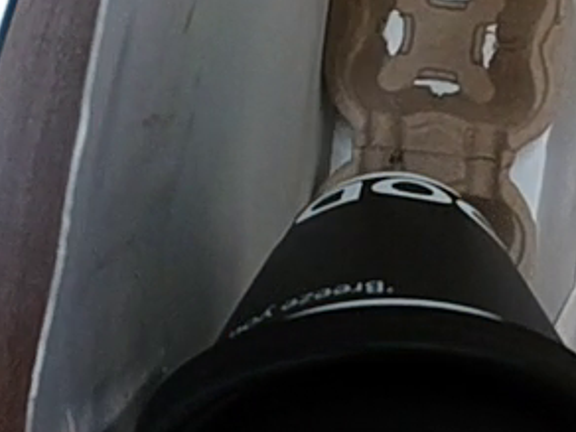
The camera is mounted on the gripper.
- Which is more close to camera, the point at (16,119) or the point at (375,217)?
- The point at (375,217).
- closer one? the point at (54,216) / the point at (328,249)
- The point at (328,249).
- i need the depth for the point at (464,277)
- 10.4 cm.
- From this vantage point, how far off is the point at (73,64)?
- 28.9 cm.
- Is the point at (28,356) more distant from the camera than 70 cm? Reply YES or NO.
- NO.
